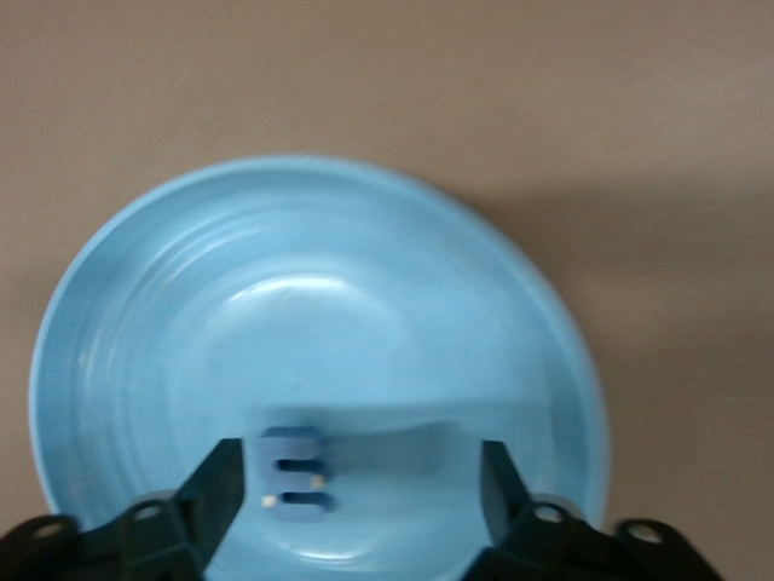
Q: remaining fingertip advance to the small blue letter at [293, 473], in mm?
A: 12 mm
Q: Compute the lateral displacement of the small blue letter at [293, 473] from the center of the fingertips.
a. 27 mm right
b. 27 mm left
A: b
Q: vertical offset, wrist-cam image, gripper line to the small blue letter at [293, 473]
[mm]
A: 6 mm down
